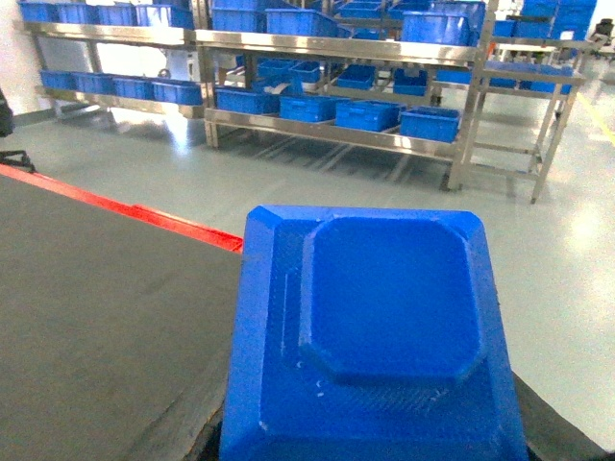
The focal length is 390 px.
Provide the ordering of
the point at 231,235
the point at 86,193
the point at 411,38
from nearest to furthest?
1. the point at 231,235
2. the point at 86,193
3. the point at 411,38

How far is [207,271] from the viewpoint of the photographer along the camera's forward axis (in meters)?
0.471

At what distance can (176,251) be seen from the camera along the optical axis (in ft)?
1.663

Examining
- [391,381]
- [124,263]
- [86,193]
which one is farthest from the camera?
[86,193]

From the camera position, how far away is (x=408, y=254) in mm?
67

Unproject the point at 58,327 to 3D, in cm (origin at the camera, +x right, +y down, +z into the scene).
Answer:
(-25.2, 8.5, 37.9)

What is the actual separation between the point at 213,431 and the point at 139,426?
28.2cm

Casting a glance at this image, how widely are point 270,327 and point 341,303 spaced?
0.041 ft

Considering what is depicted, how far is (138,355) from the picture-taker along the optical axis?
1.156 feet

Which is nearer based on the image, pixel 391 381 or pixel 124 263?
pixel 391 381

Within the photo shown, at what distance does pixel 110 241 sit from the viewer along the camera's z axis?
52.3 cm

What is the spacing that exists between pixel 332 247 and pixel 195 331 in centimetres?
35.1

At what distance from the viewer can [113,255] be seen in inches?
19.37

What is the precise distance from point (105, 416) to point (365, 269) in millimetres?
318

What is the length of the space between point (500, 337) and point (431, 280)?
1.6cm

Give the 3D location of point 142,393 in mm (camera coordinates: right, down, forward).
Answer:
(-143, 127, 319)

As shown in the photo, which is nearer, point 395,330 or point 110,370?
point 395,330

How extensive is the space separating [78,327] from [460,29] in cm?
240.8

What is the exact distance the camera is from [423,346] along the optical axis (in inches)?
2.38

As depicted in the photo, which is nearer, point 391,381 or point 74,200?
point 391,381

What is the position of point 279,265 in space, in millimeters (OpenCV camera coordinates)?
(-6, 4, 67)

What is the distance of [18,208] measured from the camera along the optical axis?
600 mm

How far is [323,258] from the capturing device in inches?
2.52
